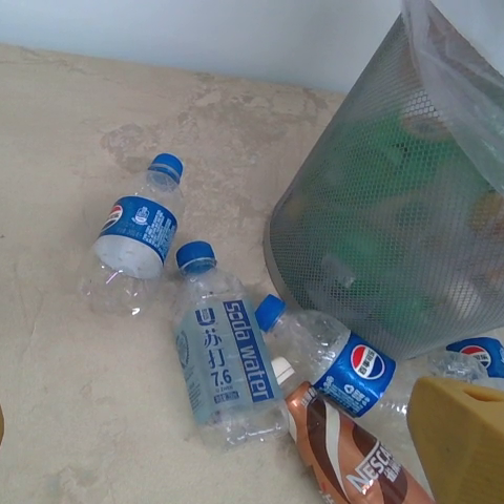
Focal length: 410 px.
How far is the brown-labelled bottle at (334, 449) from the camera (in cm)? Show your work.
Real size ≈ 4.6 cm
Edges: (312, 471), (359, 426)
Apparent size = √((359 − 312)² + (471 − 426)²) = 65 px
Distance = focal length × real size / apparent size = 410 × 4.6 / 65 = 29.0 cm
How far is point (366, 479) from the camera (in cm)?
26.6
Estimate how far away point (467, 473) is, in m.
0.073
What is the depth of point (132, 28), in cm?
50.4
